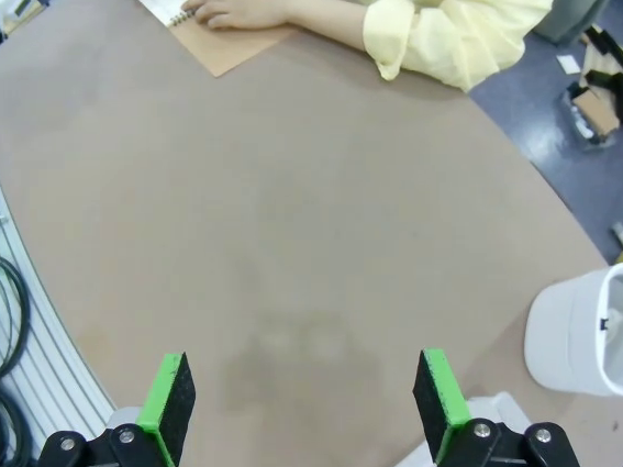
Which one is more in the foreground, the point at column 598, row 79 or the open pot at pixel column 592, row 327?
The open pot at pixel column 592, row 327.
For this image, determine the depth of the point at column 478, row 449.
3.2 inches.
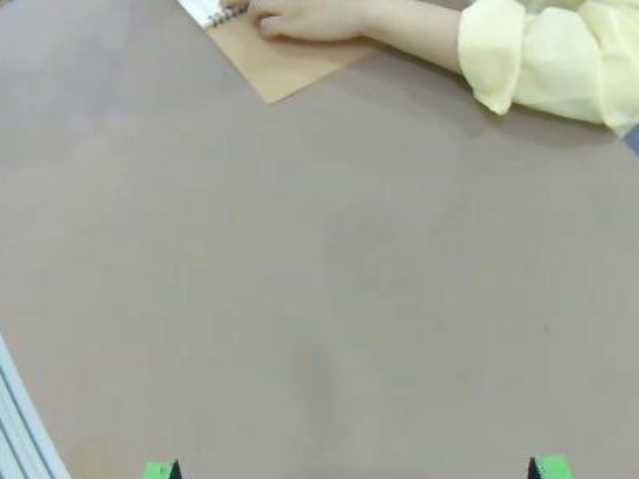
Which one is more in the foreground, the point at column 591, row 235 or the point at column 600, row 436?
The point at column 600, row 436.
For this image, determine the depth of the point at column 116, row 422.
17.8 inches.
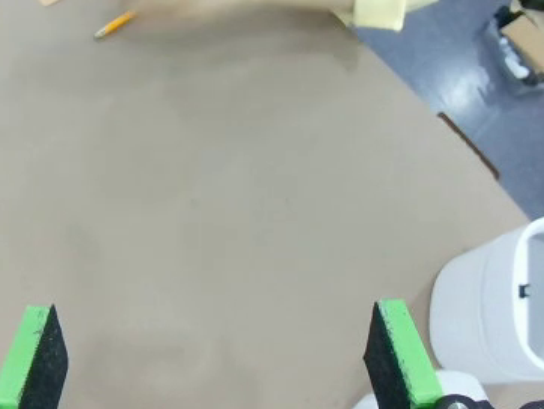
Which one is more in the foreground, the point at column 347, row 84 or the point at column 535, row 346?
The point at column 535, row 346.
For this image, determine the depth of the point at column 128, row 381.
17.1 inches.
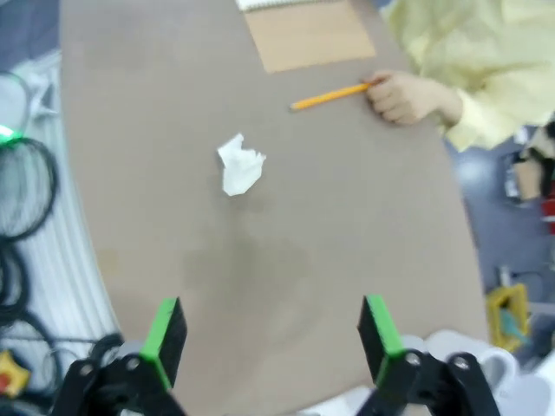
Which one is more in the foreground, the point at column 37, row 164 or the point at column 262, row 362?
The point at column 262, row 362.
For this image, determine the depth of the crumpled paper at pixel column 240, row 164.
16.9 inches.
